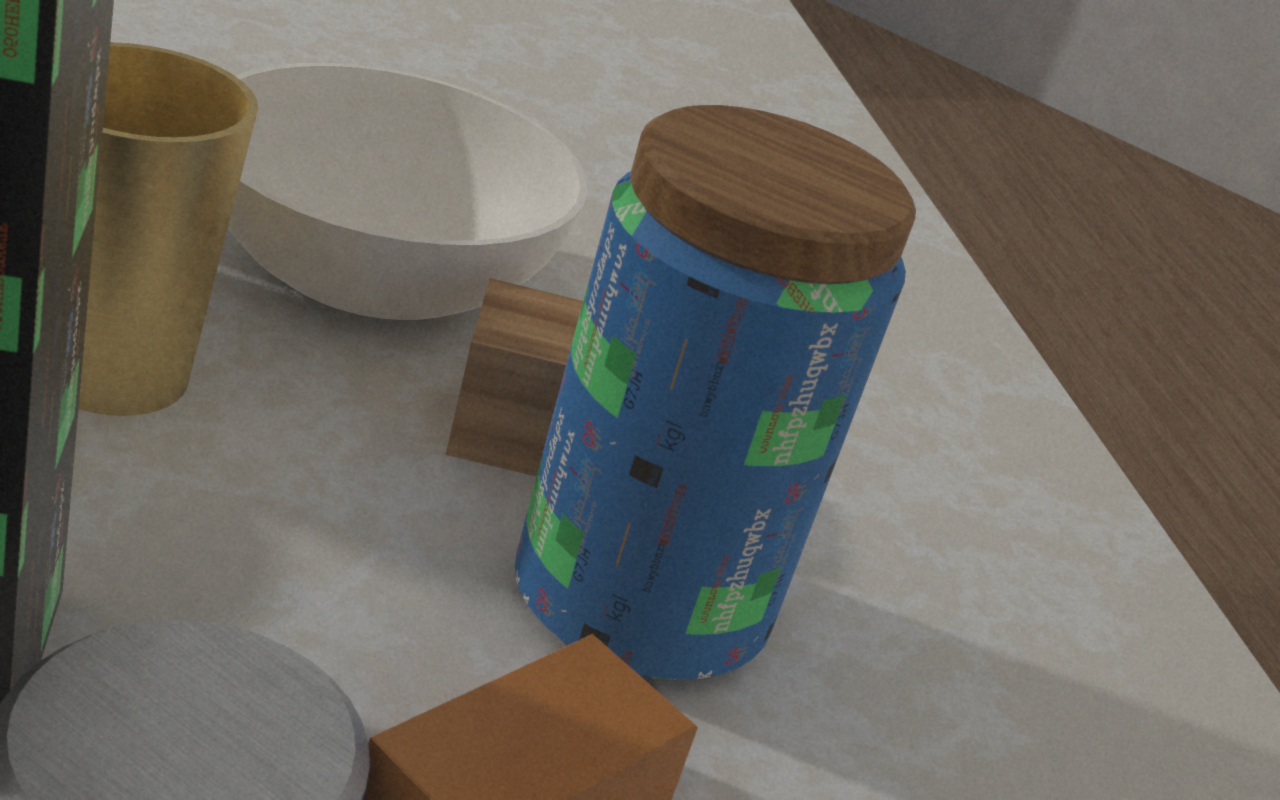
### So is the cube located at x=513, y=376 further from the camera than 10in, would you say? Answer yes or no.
yes

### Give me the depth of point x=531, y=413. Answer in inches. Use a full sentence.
From the viewpoint of this photo, point x=531, y=413 is 21.6in away.

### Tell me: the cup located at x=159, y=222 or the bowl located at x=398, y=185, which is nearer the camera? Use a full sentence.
Checking the cup located at x=159, y=222 against the bowl located at x=398, y=185, the one with less depth is the cup.

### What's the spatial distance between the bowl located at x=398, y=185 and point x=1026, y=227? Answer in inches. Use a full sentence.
As the crow flies, the bowl located at x=398, y=185 to point x=1026, y=227 is 76.3in.

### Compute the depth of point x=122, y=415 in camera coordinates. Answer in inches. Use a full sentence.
In this image, the depth of point x=122, y=415 is roughly 21.0in.

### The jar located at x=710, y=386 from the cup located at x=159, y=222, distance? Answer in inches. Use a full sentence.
The segment joining the jar located at x=710, y=386 and the cup located at x=159, y=222 has a length of 7.0in.

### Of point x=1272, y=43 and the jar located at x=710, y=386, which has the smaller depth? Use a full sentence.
From the camera's viewpoint, the closer of point x=1272, y=43 and the jar located at x=710, y=386 is the jar located at x=710, y=386.

